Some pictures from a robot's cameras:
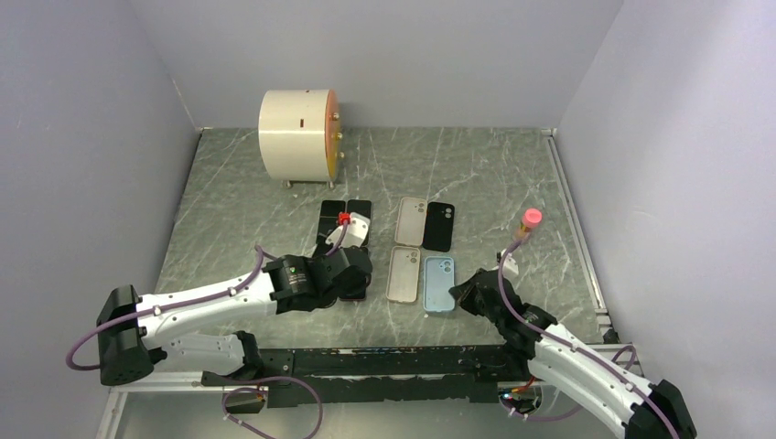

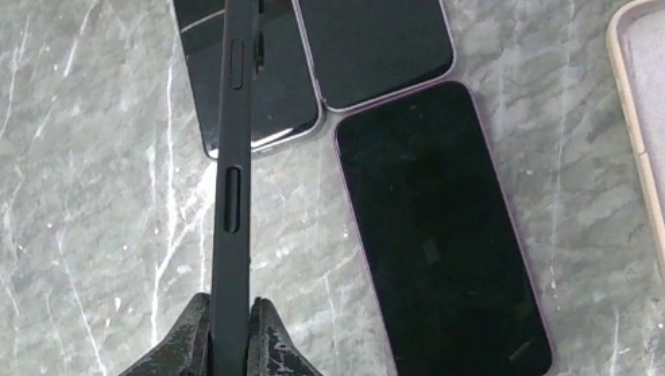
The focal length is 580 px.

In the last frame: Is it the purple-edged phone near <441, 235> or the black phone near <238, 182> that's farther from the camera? purple-edged phone
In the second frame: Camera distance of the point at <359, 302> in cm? 29.6
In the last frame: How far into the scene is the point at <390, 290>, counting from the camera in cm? 28.6
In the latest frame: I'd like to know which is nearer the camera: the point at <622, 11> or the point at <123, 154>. point at <622, 11>
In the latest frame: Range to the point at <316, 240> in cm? 30.8
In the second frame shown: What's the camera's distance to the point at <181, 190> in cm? 33.2
